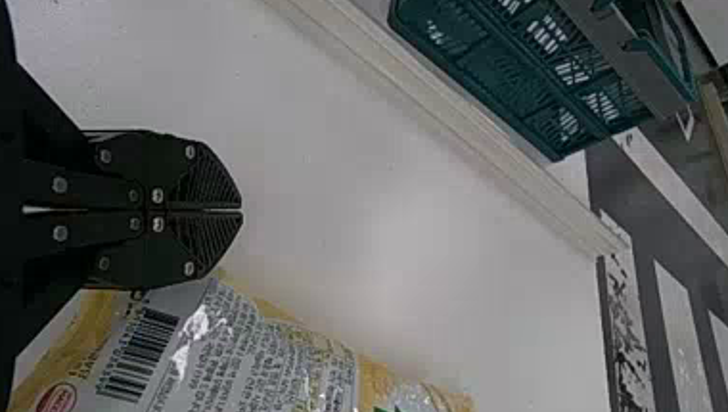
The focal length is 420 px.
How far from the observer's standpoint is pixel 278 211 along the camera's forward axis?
0.266 metres

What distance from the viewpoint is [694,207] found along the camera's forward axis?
4.013 meters

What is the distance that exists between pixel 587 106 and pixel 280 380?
43.8cm

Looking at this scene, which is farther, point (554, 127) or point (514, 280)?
point (554, 127)

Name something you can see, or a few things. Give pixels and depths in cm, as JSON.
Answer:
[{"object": "snack bag", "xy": [274, 372], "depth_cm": 17.3}]

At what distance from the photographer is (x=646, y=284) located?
8.595 feet

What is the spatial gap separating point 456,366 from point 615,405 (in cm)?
210.2

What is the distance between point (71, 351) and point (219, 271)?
0.249 feet

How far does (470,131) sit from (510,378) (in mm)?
224

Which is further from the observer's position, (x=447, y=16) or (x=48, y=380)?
(x=447, y=16)

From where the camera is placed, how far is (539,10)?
1.205ft

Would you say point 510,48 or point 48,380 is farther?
point 510,48

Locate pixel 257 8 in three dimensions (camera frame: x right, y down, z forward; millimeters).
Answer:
(-79, -147, 309)

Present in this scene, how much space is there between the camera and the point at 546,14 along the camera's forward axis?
14.68 inches

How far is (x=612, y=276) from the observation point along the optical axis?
2.328 metres

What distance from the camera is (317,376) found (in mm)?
180

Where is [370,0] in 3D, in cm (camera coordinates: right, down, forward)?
(0.7, -20.1, 40.6)

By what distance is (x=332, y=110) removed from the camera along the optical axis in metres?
0.322
